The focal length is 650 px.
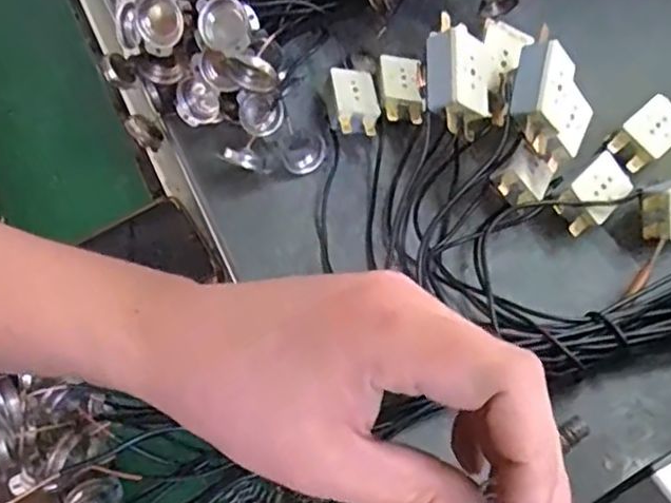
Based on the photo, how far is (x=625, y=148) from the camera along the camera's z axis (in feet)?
1.222

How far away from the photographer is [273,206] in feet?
1.334

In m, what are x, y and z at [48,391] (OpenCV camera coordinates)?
(-0.127, 0.062, 0.286)

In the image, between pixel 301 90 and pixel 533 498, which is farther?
pixel 301 90

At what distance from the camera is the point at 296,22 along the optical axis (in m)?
0.438

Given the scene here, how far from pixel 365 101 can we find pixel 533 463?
10.96 inches

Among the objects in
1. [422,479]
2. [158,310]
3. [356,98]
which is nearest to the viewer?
[422,479]

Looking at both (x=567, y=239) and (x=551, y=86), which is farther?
(x=567, y=239)

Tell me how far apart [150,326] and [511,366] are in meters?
0.113

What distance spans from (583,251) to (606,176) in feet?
0.141

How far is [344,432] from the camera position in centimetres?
18.2

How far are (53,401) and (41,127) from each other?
1.547 feet

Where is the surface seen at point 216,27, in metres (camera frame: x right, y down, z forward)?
(-0.064, -0.120, 0.348)

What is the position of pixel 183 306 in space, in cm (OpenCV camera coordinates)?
(-5.0, 1.8, 21.0)

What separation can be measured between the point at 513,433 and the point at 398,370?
33mm

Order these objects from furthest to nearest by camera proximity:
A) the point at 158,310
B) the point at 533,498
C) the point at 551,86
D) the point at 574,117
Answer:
the point at 574,117, the point at 551,86, the point at 158,310, the point at 533,498

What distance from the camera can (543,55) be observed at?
31.3 cm

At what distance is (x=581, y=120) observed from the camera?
359 mm

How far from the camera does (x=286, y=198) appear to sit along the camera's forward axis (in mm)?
404

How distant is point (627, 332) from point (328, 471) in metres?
0.190

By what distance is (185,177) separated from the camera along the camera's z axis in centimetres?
43.8

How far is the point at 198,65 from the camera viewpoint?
36.6 cm

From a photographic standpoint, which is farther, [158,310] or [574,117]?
[574,117]
